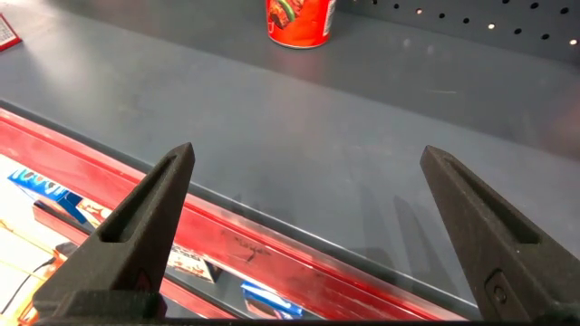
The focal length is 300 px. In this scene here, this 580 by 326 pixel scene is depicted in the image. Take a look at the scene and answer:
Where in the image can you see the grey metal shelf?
(362, 118)

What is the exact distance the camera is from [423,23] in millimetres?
399

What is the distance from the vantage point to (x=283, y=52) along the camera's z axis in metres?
0.335

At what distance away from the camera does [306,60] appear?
328 mm
